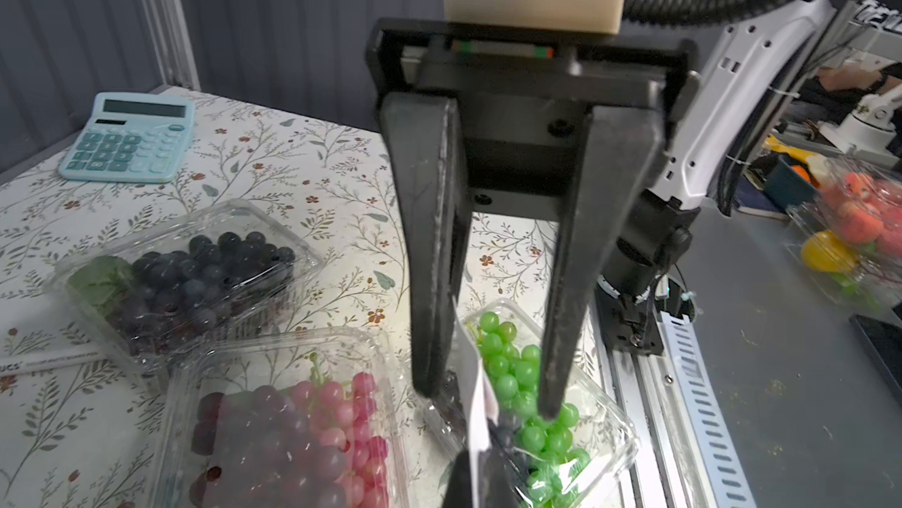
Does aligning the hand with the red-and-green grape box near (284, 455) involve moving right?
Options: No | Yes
No
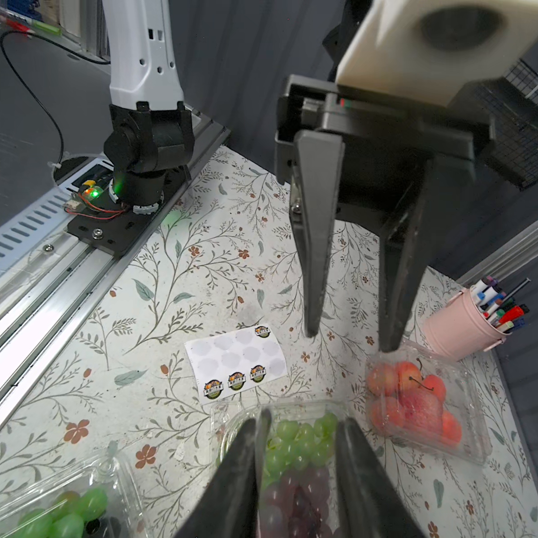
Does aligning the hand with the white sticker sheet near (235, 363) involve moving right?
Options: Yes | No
No
